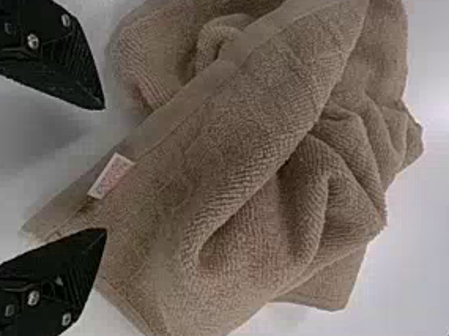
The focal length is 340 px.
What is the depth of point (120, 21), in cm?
19.8
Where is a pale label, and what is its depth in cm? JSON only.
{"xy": [111, 175], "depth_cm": 19.4}
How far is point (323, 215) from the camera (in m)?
0.17
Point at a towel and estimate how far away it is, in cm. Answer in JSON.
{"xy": [246, 161], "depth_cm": 16.4}
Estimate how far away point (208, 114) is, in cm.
19.0
